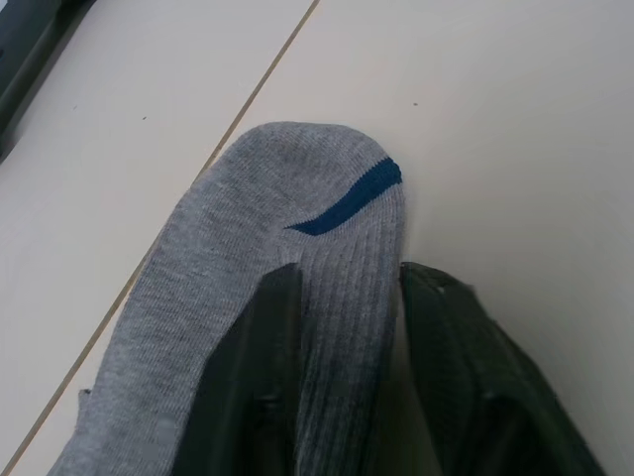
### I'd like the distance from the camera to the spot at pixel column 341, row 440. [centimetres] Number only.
8.0

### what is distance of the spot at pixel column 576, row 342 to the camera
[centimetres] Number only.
8.6

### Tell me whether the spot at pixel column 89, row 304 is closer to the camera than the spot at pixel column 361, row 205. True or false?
false

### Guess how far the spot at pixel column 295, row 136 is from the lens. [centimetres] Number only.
11.9

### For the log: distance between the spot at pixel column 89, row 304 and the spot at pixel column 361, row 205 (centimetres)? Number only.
11.4

